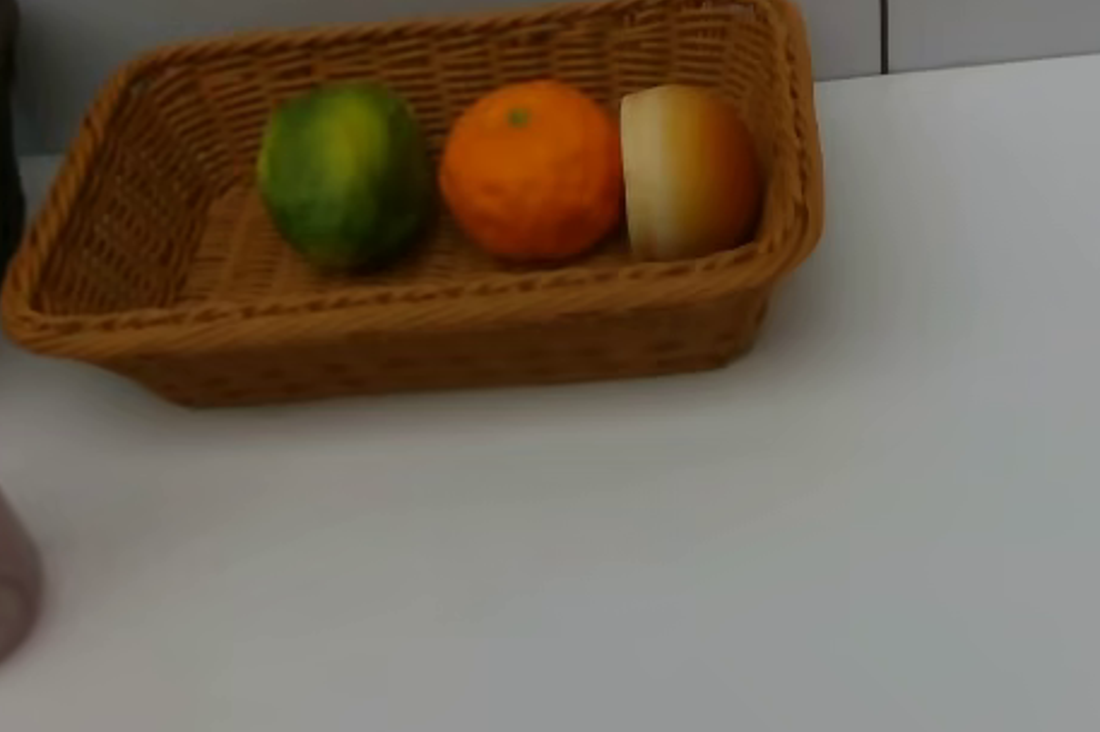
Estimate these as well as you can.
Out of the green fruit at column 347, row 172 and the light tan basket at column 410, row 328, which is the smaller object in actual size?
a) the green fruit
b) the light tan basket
a
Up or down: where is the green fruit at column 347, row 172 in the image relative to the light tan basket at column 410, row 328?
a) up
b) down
a
